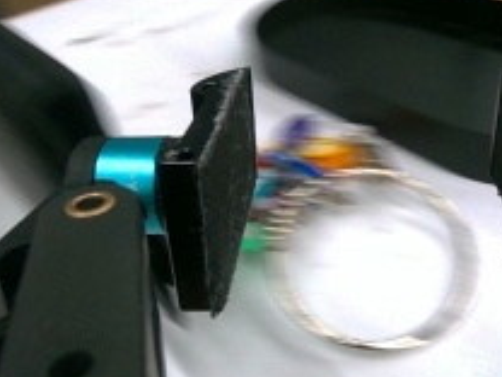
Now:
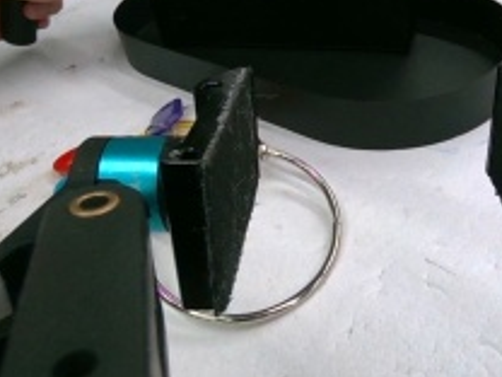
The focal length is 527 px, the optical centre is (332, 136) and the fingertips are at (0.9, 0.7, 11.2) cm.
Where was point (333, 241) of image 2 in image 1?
[453, 276]
